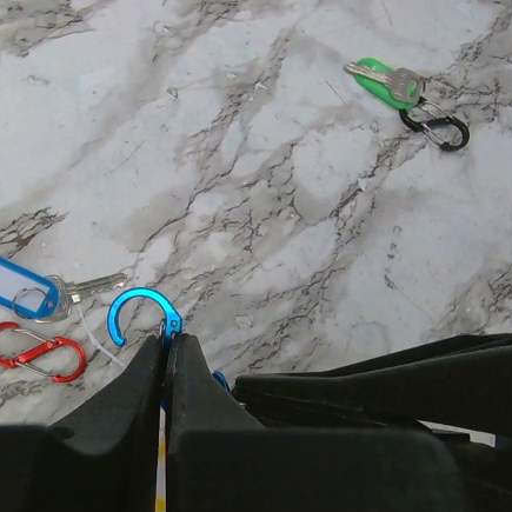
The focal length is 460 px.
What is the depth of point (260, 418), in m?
0.136
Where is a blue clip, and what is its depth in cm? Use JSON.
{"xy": [172, 324], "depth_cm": 14.7}
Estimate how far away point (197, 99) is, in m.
0.284
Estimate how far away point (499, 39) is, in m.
0.345
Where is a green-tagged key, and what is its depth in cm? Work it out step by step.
Pixel: (397, 87)
Edges: (357, 61), (419, 98)
Apparent size = √((419 - 357)² + (98 - 61)²) = 72 px
True size ≈ 4.8 cm
Depth = focal length · true size / apparent size = 460 · 4.8 / 72 = 30.7 cm
